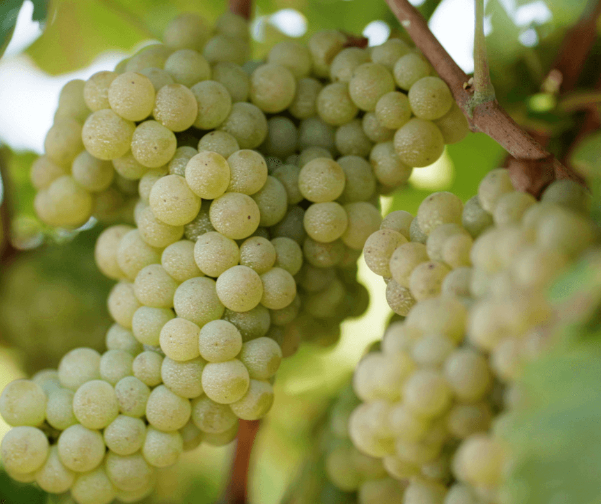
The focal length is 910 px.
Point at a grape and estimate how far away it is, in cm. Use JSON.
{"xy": [107, 135], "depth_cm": 26.4}
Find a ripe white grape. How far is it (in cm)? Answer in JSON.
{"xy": [225, 381], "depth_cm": 25.1}
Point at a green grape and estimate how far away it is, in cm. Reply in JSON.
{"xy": [419, 142], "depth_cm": 27.1}
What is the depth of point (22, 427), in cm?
25.6
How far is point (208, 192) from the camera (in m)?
0.26
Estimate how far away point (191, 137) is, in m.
0.28
